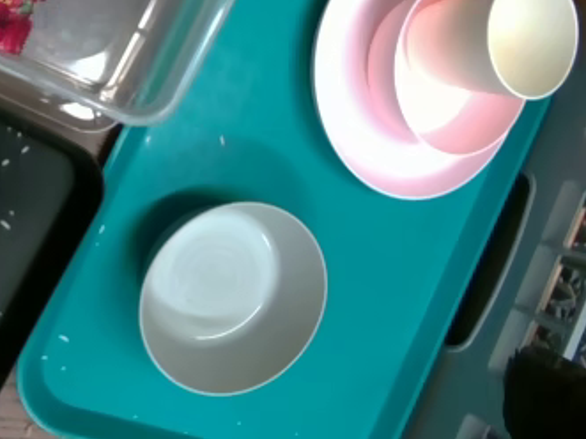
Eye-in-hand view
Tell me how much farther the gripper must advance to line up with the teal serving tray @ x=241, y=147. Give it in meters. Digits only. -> 0.275
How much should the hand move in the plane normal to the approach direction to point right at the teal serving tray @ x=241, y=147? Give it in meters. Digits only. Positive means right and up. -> (0.005, -0.085)
